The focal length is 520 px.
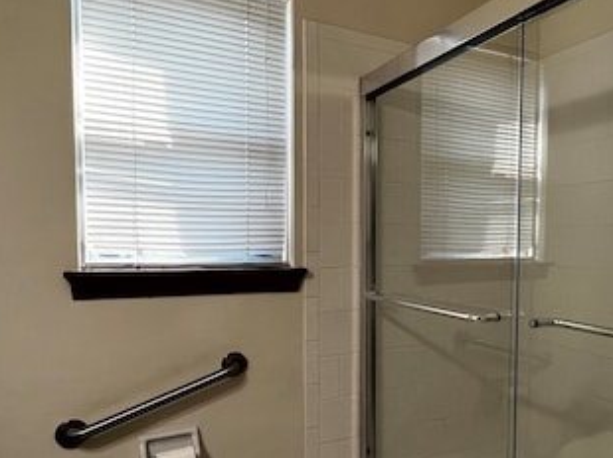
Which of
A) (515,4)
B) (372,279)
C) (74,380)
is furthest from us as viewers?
(372,279)

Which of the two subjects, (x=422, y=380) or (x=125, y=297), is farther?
(x=422, y=380)

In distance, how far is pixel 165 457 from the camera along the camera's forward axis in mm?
1518

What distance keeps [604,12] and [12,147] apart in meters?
1.70

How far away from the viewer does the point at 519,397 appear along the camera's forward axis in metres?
1.66

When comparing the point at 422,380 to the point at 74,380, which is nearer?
the point at 74,380

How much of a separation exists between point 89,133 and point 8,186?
9.1 inches

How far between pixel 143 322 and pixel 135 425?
293 millimetres

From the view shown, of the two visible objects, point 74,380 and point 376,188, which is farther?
point 376,188

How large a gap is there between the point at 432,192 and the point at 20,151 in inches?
47.6

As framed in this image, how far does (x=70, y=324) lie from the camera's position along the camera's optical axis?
4.89 ft

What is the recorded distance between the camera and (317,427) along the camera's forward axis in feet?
5.66

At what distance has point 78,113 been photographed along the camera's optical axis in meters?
1.51

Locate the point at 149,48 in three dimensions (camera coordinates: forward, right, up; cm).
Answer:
(159, -41, 48)

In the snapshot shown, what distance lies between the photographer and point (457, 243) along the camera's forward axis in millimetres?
1813

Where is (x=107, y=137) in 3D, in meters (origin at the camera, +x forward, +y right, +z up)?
(1.54, -0.51, 0.23)

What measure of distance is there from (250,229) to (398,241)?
52 cm

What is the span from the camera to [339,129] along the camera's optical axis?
5.79 ft

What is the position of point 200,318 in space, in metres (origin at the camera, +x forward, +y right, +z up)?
(1.60, -0.29, -0.27)

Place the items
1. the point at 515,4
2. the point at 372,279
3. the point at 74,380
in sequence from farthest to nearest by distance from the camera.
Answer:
the point at 372,279 > the point at 74,380 > the point at 515,4

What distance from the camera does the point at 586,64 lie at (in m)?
1.69

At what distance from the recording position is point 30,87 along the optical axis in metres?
1.47

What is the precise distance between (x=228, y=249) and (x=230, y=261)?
0.12ft
